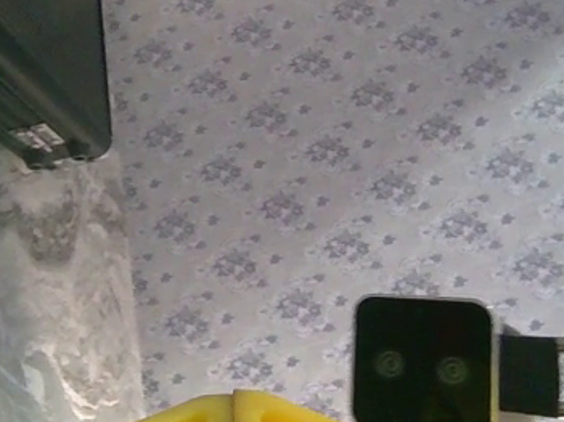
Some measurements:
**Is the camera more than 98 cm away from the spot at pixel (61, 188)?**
No

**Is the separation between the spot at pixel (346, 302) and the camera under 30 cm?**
No

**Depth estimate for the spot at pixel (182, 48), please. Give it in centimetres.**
79.6 cm

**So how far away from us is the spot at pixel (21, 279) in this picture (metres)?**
0.405 m

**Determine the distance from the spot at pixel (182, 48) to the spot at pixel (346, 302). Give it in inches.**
14.8 in

